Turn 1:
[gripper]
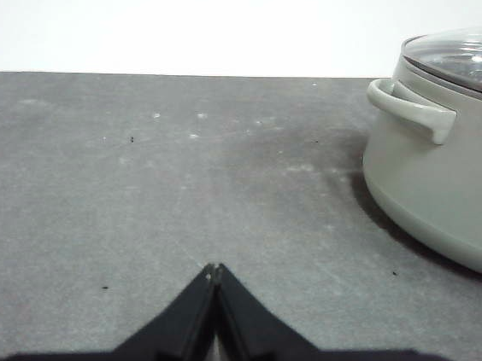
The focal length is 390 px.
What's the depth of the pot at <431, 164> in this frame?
The depth is 285 millimetres.
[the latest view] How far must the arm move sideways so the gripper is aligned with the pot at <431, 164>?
Probably 158 millimetres to the right.
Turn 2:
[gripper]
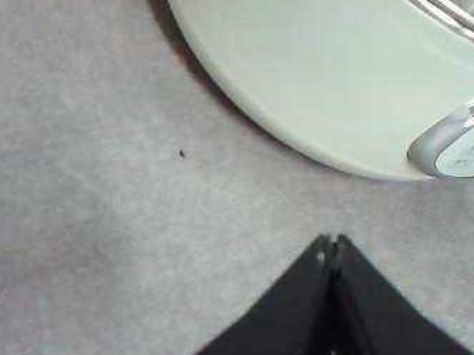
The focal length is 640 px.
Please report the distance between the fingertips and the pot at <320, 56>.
Distance is 151 millimetres.
